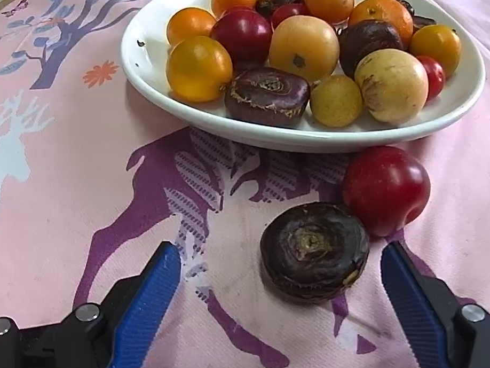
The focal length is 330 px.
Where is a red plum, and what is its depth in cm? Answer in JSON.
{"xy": [386, 189], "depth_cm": 12.7}
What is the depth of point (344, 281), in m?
0.111
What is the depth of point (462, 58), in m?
0.204
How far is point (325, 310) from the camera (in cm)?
12.3
